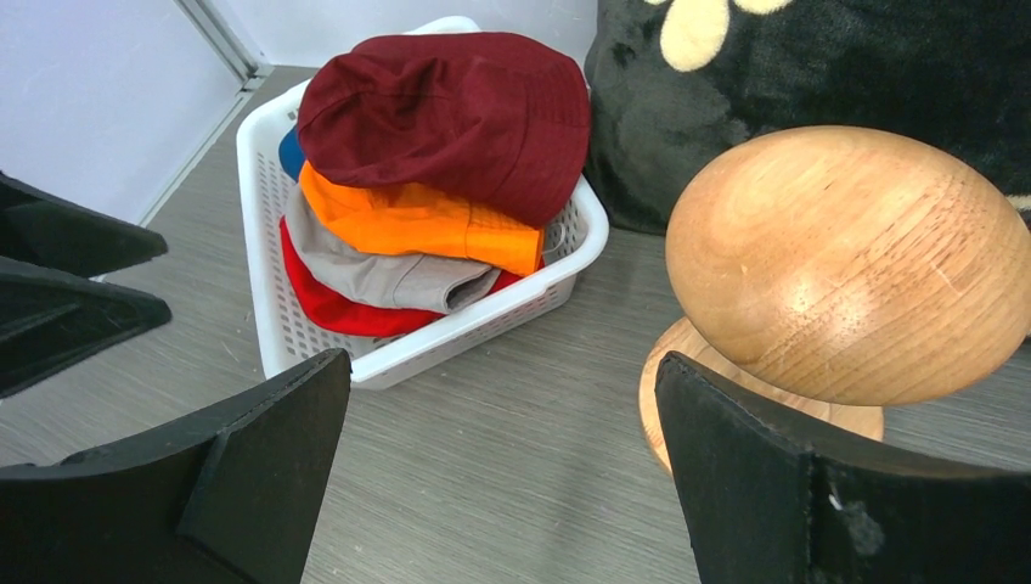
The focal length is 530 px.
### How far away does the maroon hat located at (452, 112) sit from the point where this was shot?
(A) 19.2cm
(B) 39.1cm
(B) 39.1cm

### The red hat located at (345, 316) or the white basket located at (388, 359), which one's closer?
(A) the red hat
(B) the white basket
(B) the white basket

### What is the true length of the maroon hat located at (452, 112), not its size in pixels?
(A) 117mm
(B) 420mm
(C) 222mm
(C) 222mm

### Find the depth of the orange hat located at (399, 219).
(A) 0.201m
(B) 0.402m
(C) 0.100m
(B) 0.402m

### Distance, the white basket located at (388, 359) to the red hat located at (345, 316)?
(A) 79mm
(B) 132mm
(A) 79mm

